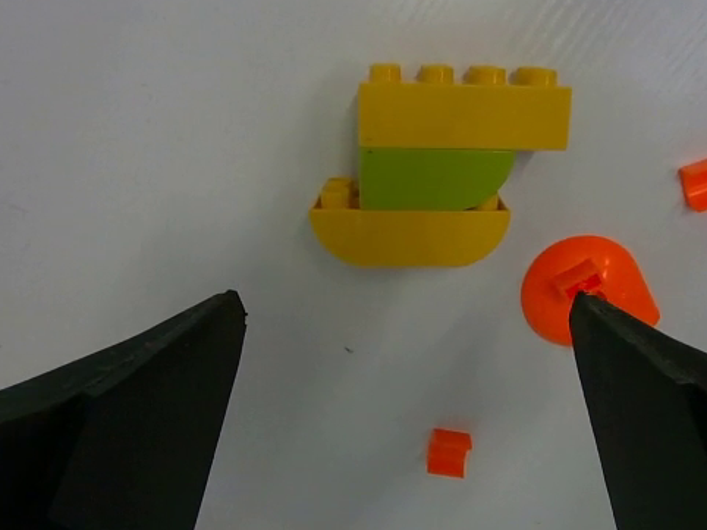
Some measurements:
If the picture were rotated 90 degrees clockwise, would the round orange lego near 593,265 appear above or below the lime-green brick near 401,178? Below
Suppose a haze effect is added that grows stronger toward the top of the picture; which of the round orange lego near 593,265 or the lime-green brick near 401,178 looks hazier? The lime-green brick
If I flick the round orange lego near 593,265 sideways toward whichever left-or-right border of the image is closest, does it go right or left? Right
